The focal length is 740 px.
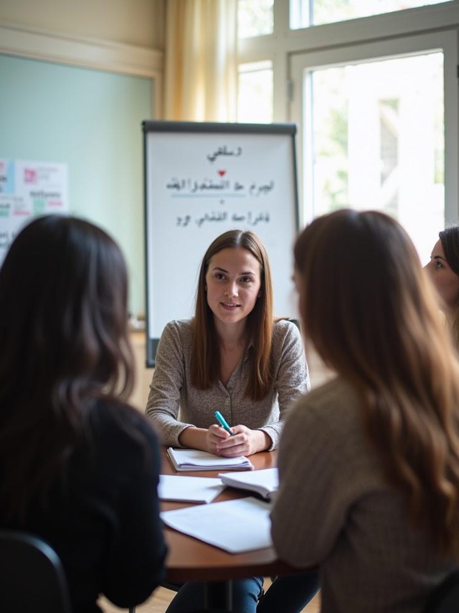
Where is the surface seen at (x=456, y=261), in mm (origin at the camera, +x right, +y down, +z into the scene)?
(688, -135, 2226)

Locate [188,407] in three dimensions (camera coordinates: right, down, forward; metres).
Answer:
(-0.13, 0.31, 2.27)

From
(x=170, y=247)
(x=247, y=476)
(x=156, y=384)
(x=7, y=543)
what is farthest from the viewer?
(x=170, y=247)

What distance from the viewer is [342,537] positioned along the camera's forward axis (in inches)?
45.6

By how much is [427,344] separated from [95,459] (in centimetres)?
54

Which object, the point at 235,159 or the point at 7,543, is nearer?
the point at 7,543

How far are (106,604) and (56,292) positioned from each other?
2.10 metres

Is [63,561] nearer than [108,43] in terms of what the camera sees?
Yes

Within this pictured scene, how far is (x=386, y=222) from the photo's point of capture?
3.91 ft

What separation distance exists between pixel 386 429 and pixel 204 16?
3.37 m

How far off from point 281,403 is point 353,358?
1.08 m

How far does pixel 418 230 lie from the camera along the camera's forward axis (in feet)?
11.8

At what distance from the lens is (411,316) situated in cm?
115

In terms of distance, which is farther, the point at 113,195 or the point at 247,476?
the point at 113,195

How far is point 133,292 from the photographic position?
13.5 feet

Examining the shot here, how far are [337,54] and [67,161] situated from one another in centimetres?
149

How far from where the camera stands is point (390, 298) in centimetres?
114

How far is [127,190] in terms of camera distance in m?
4.10

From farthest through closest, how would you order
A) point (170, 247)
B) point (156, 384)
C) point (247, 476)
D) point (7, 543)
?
point (170, 247) > point (156, 384) > point (247, 476) > point (7, 543)

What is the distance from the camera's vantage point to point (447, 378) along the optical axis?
115 centimetres

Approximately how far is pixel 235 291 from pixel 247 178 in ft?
4.86

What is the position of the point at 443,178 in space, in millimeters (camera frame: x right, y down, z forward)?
(1003, -598, 3456)

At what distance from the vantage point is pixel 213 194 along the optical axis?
11.8ft
